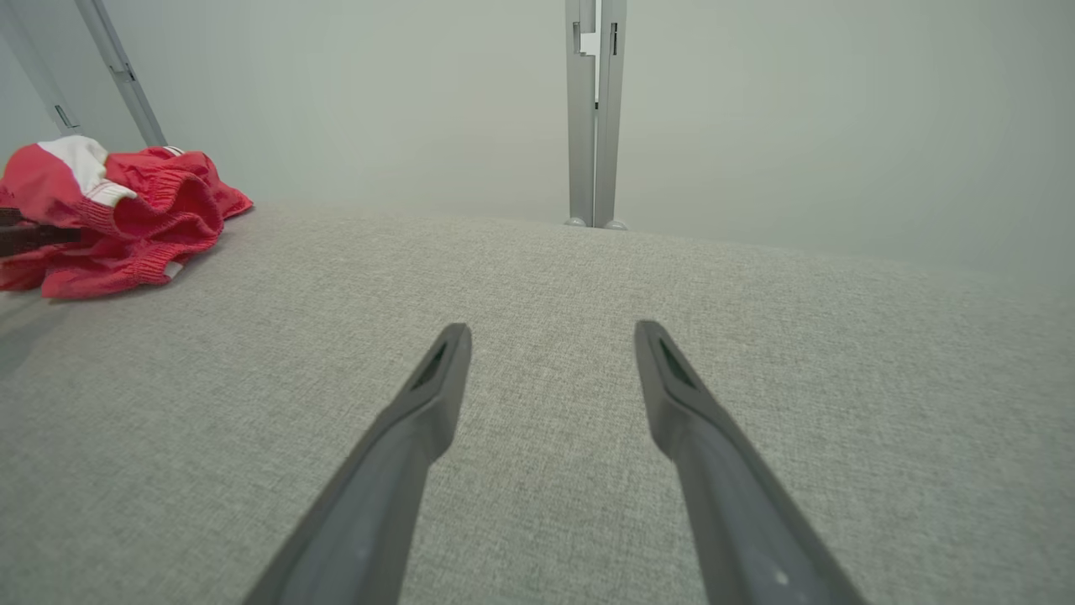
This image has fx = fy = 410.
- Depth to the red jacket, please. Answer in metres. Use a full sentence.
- From the viewpoint of this photo, the red jacket is 0.271 m away.
